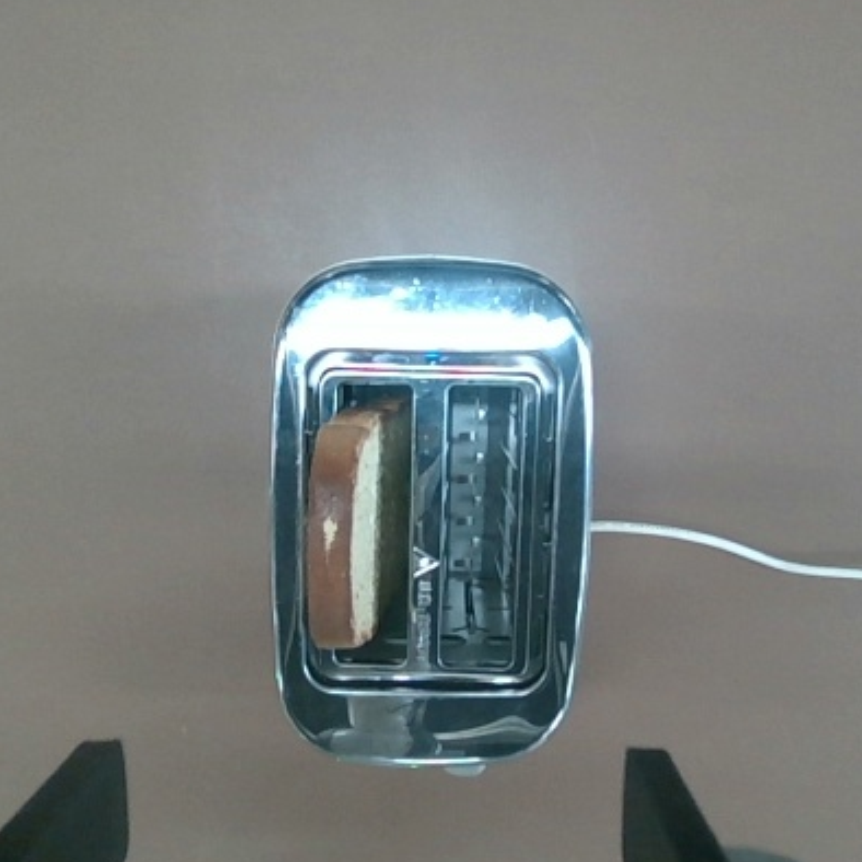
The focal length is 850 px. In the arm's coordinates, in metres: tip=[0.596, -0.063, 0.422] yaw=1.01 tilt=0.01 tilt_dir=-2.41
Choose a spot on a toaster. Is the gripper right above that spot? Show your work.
Toaster: at (436, 324)
Going straight down, the gripper lands at: (416, 524)
Offset right in the picture ~ 0.010 m
Offset up in the picture ~ 0.095 m
Picture right, in the arm's axes = (cos(yaw), sin(yaw)) = (cos(1.01), sin(1.01)) = (0.532, 0.847)
Picture up, in the arm's axes = (-sin(yaw), cos(yaw)) = (-0.847, 0.532)
Move = offset right * picture right + offset up * picture up = 0.010 * (0.532, 0.847) + 0.095 * (-0.847, 0.532) = (-0.075, 0.059) m
Target = tip + move = (0.596, -0.063) + (-0.075, 0.059) = (0.521, -0.004) m
Length of the move = sqrt((-0.075)**2 + 0.059**2) = 0.095 m
Lined up (within 0.02 m)? 0.095 >= 0.02, so no
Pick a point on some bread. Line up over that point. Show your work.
Bread: at (353, 526)
Going straight down, the gripper lands at: (416, 524)
Offset right in the picture ~ -0.025 m
Offset up in the picture ~ 0.010 m
Picture right, in the arm's axes = (cos(yaw), sin(yaw)) = (cos(1.01), sin(1.01)) = (0.532, 0.847)
Picture up, in the arm's axes = (-sin(yaw), cos(yaw)) = (-0.847, 0.532)
Move = offset right * picture right + offset up * picture up = -0.025 * (0.532, 0.847) + 0.010 * (-0.847, 0.532) = (-0.022, -0.016) m
Target = tip + move = (0.596, -0.063) + (-0.022, -0.016) = (0.574, -0.079) m
Length of the move = sqrt((-0.022)**2 + (-0.016)**2) = 0.027 m
Lined up already (within 0.02 m)? 0.027 >= 0.02, so no
